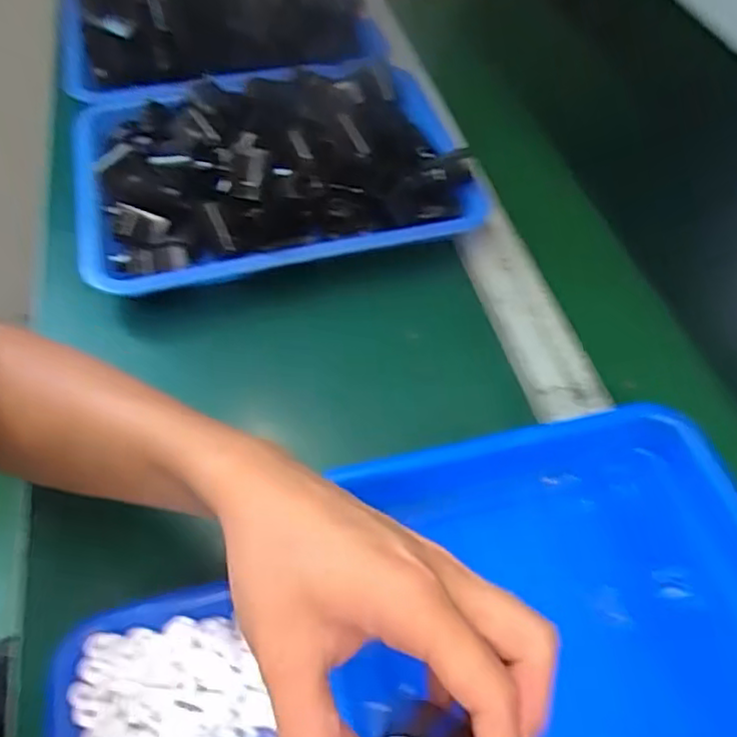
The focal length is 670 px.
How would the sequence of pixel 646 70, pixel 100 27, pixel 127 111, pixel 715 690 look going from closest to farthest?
pixel 715 690 < pixel 127 111 < pixel 100 27 < pixel 646 70

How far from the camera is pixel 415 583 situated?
0.222 meters

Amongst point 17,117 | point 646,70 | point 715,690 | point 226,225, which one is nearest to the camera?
point 715,690

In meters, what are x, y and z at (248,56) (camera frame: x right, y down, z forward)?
(-0.115, -0.300, 0.641)

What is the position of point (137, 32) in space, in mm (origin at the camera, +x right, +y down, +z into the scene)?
(-240, -349, 693)

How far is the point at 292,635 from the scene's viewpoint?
0.222 m

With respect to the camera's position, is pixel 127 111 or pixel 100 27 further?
pixel 100 27

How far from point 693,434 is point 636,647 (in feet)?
0.425

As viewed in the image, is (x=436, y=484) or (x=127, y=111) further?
(x=127, y=111)

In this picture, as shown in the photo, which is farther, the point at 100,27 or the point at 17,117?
the point at 17,117

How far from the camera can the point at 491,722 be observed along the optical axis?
0.211m

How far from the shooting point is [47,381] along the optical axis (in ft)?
1.104

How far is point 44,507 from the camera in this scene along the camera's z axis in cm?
40.8

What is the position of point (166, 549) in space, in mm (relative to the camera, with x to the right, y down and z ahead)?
(-122, 109, 403)

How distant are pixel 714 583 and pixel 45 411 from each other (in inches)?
14.28

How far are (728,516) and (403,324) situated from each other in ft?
0.854

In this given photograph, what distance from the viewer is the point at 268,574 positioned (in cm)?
23.7

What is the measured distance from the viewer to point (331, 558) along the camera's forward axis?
0.233m

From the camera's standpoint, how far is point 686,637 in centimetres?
34.9

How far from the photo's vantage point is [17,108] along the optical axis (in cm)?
83.9

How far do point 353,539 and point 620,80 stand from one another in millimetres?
1358

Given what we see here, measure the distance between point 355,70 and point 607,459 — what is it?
0.474m

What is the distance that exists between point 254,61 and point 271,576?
541mm
